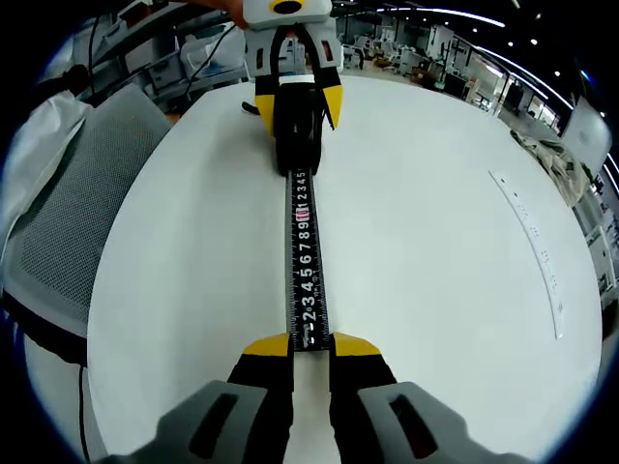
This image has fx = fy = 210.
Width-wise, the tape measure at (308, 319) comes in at 2.2 cm.
